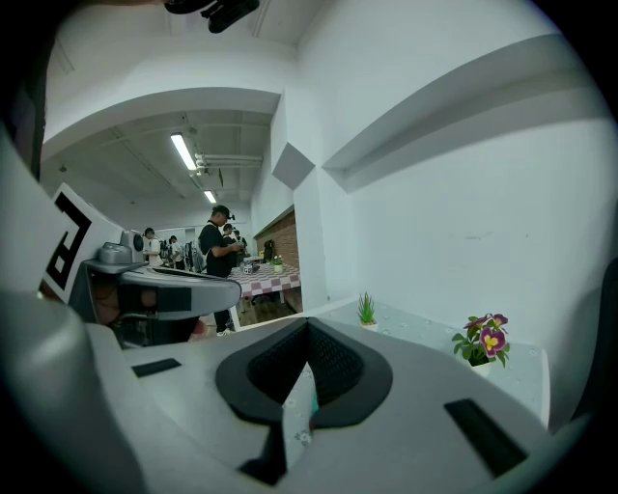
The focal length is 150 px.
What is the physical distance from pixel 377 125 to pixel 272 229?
2.537m

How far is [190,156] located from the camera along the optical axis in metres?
2.085

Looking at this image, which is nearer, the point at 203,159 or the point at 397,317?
the point at 397,317

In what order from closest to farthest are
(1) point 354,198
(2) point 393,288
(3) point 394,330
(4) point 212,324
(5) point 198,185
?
(3) point 394,330 → (2) point 393,288 → (1) point 354,198 → (4) point 212,324 → (5) point 198,185

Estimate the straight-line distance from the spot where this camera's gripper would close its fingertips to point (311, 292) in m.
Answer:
0.912

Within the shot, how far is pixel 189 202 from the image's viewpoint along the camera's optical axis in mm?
4348

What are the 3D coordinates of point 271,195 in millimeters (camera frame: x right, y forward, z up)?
(-553, 2101, 764)

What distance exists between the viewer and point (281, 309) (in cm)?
220.4

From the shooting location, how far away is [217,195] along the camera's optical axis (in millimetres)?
4477

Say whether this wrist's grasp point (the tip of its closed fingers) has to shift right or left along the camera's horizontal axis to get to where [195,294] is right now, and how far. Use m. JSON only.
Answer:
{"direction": "left", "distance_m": 0.081}

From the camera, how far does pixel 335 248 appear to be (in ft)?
2.585

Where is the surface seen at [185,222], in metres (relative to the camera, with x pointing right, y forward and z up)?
(-4.399, 4.302, 0.845)

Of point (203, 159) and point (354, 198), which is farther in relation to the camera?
point (203, 159)

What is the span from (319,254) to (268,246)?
2.210 meters

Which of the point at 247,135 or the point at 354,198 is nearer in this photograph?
the point at 354,198

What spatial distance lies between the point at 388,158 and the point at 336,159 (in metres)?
0.265

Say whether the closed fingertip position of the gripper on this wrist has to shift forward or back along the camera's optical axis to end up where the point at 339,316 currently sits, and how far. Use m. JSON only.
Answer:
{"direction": "forward", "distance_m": 0.440}

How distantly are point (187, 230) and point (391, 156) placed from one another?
6064 millimetres

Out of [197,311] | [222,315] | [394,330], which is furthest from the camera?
[222,315]

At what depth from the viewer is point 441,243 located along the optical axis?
1.301 feet

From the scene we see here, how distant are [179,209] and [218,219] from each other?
187.72 inches

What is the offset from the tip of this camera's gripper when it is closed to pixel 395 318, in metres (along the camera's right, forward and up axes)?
(0.332, 0.358, -0.220)

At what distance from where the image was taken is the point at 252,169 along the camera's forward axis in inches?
134.26

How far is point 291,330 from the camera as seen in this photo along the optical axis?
0.089 m

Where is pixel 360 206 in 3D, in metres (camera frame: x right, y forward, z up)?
(0.279, 0.739, 0.208)

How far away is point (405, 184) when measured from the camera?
19.68 inches

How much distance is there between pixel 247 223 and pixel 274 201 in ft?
11.292
